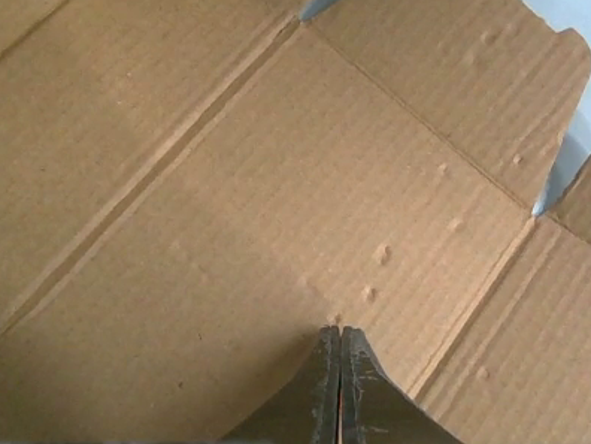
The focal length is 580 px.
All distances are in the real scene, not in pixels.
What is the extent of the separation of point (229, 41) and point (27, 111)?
0.178 ft

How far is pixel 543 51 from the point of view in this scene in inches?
6.39

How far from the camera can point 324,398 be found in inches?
3.75

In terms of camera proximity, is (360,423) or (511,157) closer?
(360,423)

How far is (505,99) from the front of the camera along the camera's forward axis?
0.164 m

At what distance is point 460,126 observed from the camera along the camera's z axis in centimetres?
16.5

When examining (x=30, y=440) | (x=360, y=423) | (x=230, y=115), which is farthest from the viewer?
(x=230, y=115)

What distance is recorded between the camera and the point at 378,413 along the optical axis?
8.8cm

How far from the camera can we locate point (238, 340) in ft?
0.488

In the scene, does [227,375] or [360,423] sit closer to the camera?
[360,423]

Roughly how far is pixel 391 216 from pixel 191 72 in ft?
0.216

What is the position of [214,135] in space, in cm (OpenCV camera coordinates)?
(-2.1, -2.3, 15.8)

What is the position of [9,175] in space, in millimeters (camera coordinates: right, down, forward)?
(-70, -11, 149)

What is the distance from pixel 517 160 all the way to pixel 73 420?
0.135m

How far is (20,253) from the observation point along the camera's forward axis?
0.478 feet

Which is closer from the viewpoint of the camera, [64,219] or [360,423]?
[360,423]

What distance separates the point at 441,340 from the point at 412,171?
47 mm

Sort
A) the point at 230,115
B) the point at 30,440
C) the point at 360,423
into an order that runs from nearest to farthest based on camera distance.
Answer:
the point at 360,423, the point at 30,440, the point at 230,115

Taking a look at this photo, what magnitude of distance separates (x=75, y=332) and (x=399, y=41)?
0.116 meters

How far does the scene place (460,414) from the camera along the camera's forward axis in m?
0.150

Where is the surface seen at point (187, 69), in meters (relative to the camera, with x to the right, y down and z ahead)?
(-0.028, -0.040, 0.160)

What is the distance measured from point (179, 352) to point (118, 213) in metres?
0.038

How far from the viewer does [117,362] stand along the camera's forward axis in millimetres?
144
